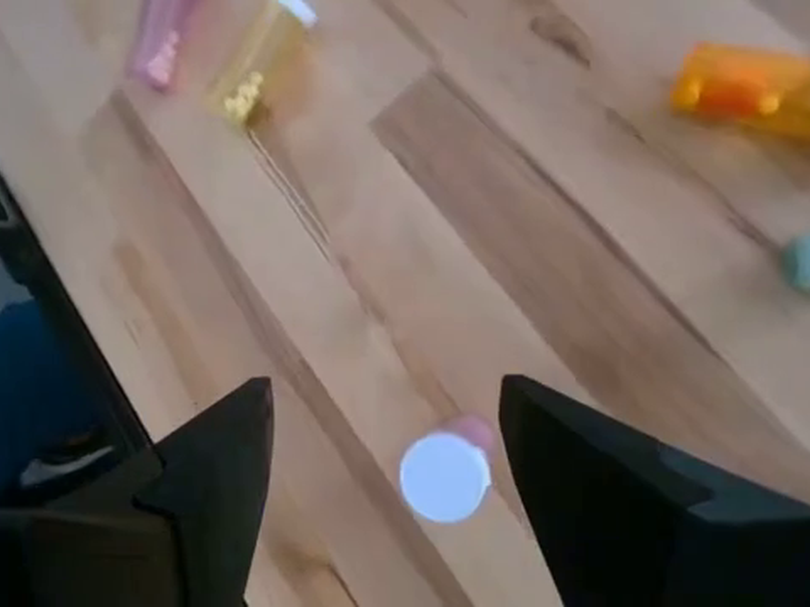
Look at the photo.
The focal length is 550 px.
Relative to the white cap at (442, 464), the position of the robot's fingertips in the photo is higher.
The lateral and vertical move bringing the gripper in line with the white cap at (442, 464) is 0.8 inches to the right and 1.9 inches down.
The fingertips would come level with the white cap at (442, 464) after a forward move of 1.7 inches.
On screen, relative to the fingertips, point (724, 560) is lower.
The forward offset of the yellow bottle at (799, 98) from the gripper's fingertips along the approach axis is 4.0 inches.
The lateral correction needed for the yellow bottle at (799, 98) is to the right.
